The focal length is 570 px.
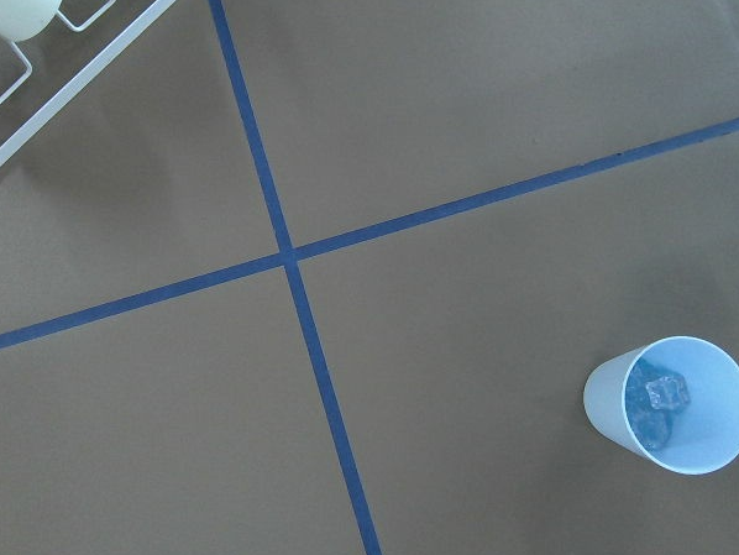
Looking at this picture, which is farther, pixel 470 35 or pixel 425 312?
pixel 470 35

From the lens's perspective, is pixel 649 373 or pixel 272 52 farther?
pixel 272 52

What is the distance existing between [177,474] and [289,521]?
83 millimetres

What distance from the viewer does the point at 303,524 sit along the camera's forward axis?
1.280 feet

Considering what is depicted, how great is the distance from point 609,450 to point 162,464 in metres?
0.312

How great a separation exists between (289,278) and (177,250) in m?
0.085

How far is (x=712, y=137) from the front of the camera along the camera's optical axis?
0.452 meters

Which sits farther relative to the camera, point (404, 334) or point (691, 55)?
point (691, 55)

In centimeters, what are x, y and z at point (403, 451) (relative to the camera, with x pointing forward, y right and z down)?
(40.1, 2.4, 12.2)

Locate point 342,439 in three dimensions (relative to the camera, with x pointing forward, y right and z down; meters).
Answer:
(0.401, -0.019, 0.113)

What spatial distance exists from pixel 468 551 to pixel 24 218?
398 mm

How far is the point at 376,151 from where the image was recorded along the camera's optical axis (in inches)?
17.38

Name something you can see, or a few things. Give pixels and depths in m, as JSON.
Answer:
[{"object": "upright blue cup", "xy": [670, 404], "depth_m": 0.394}]

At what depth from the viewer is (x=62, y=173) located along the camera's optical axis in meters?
0.430

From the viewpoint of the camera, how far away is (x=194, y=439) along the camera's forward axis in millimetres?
398

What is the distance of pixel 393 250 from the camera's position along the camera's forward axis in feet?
1.402

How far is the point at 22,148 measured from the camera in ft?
1.418

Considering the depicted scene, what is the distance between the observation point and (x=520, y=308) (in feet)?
1.386
